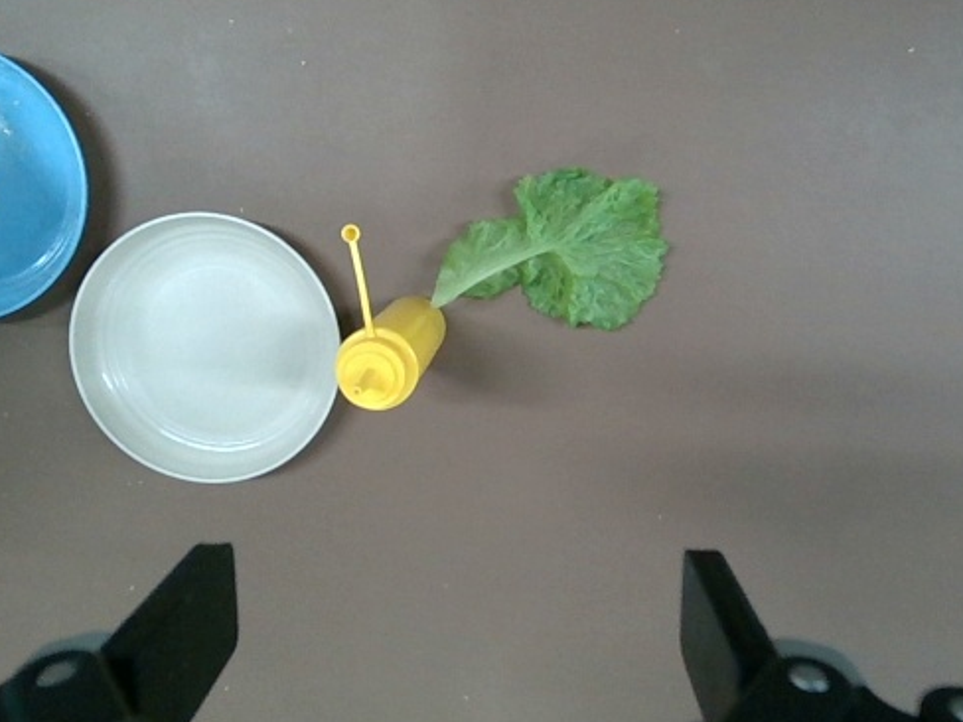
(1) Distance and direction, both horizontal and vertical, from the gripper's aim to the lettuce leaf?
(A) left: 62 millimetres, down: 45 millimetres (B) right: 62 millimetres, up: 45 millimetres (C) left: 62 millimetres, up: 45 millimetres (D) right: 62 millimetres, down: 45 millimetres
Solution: (B)
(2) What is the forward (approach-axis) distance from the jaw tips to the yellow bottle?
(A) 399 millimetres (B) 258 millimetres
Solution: (B)
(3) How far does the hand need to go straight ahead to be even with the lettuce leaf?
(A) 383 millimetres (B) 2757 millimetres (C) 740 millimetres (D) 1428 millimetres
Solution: (A)
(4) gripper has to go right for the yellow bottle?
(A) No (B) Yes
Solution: (A)
